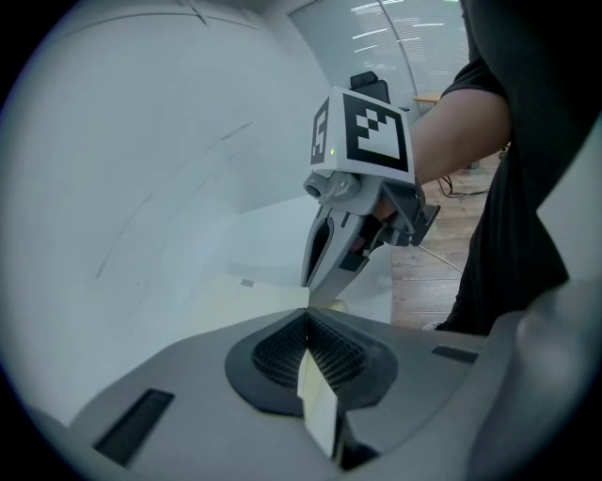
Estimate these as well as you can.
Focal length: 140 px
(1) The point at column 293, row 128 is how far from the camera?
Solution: 109.3 cm
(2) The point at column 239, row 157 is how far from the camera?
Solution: 64.9 cm
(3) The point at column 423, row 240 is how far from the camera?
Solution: 86.8 cm
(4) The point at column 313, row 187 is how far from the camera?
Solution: 13.9 cm
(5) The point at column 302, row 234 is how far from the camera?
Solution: 34.2 cm
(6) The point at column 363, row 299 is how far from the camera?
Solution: 19.1 cm
